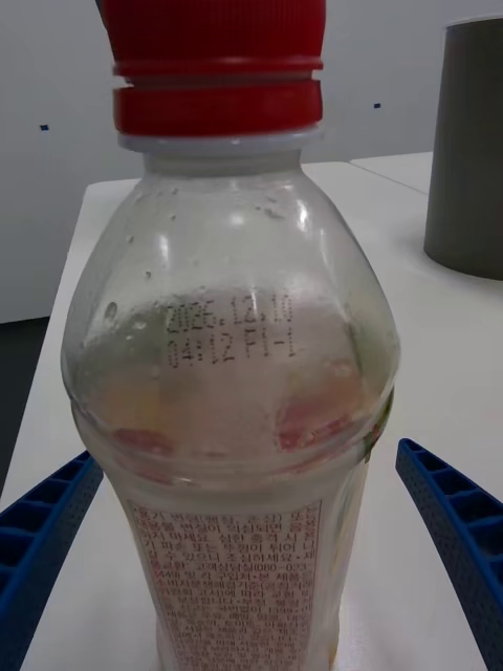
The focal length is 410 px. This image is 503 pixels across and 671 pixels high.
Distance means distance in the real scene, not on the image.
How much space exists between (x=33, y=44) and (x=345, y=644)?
171.5cm

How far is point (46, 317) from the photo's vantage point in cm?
182.1

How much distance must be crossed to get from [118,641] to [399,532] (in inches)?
5.13

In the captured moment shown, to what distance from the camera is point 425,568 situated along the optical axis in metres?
0.18

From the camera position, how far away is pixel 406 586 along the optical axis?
6.81 inches

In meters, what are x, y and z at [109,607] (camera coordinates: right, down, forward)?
(-0.057, 0.111, 0.169)

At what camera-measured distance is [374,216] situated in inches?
24.83

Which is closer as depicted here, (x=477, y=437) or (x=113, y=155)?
(x=477, y=437)

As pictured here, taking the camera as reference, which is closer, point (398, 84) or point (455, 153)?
point (455, 153)

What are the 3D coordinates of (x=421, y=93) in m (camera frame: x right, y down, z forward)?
(0.690, -0.969, 1.609)

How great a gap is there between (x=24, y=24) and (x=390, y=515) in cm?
169.4

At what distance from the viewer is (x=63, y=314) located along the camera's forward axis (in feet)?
1.26

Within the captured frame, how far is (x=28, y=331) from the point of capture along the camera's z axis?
1.82m

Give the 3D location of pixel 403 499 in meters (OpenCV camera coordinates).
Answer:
(0.080, 0.083, 0.210)

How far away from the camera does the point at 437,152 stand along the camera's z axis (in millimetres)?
431

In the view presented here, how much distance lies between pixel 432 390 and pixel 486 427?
42 millimetres

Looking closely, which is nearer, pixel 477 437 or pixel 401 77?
pixel 477 437

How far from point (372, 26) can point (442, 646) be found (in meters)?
1.84

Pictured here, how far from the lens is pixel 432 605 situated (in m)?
0.17

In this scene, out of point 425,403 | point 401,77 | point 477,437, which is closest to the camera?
point 477,437

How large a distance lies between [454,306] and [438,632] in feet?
0.98

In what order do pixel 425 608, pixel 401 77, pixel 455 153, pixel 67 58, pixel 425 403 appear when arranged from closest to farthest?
pixel 425 608
pixel 425 403
pixel 455 153
pixel 67 58
pixel 401 77

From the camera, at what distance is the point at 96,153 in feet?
4.88
